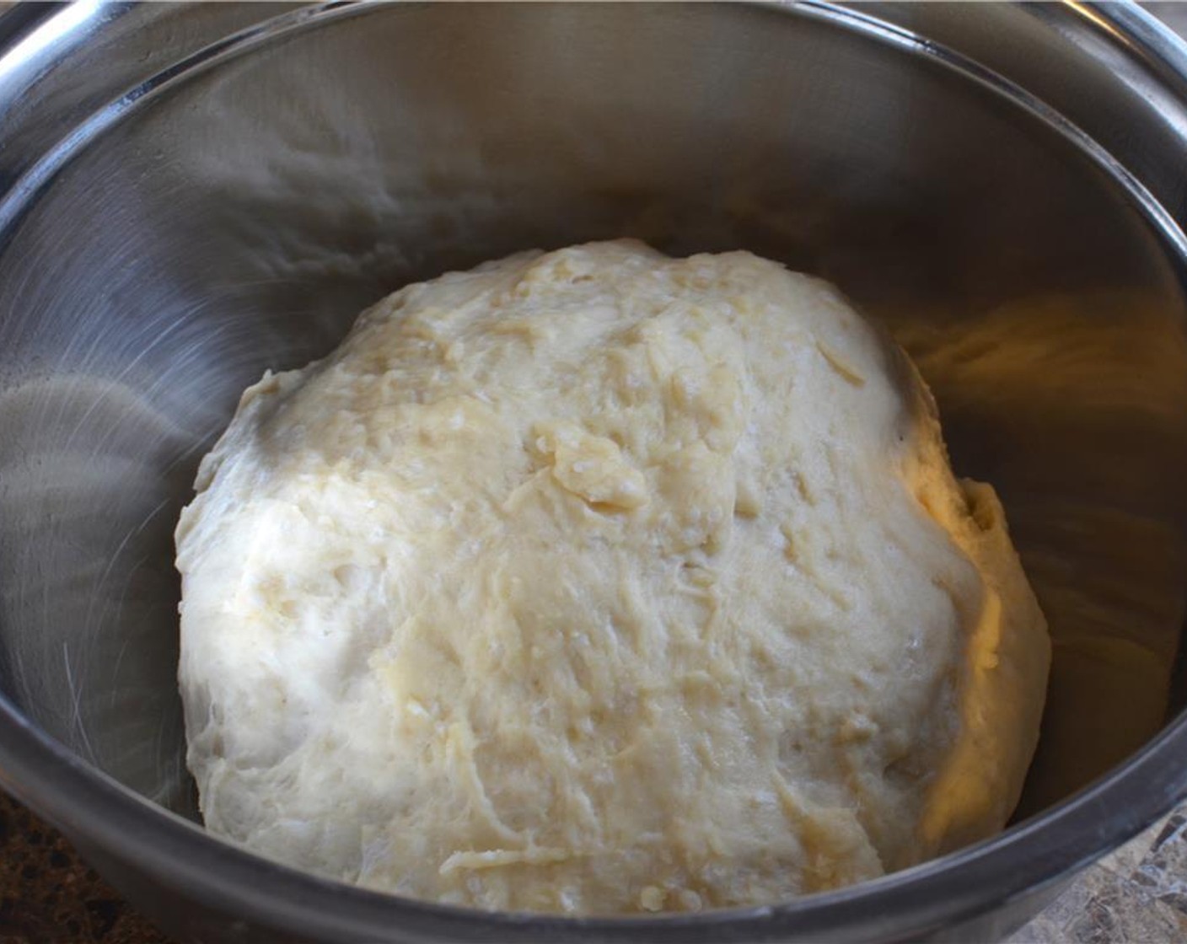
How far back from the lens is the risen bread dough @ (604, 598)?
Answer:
38.8cm.
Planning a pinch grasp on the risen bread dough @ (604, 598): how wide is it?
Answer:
19.0cm.
